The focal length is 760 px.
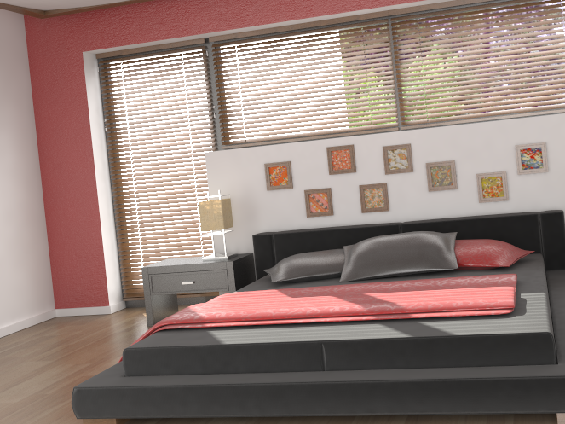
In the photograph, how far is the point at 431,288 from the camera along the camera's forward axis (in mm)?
3874

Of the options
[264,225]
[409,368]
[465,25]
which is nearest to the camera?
[409,368]

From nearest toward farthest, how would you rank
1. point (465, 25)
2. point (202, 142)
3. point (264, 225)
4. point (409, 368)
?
point (409, 368)
point (465, 25)
point (264, 225)
point (202, 142)

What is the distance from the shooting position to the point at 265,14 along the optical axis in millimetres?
5581

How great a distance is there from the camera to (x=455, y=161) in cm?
515

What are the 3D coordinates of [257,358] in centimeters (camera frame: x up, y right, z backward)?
(-62, -10, -324)

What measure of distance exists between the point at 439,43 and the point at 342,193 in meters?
1.30

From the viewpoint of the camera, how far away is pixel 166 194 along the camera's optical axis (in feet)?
20.2

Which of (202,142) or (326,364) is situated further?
(202,142)

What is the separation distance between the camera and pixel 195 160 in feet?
19.9

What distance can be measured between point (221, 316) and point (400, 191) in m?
2.05

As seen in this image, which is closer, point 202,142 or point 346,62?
point 346,62

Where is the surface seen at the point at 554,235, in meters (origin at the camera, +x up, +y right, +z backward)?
(-0.16, 1.76, -4.81)

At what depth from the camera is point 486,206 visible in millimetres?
5109

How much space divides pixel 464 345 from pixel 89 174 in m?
4.00

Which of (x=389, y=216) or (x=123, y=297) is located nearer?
(x=389, y=216)

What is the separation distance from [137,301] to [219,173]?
141 centimetres

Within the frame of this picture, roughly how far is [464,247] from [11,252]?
3.43 m

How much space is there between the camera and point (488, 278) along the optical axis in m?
3.91

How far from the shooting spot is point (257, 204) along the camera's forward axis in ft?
18.5

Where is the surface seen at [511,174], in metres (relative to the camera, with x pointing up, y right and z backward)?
(0.25, 1.56, -5.04)

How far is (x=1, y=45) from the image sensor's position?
19.5 feet

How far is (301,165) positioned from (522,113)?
163 centimetres
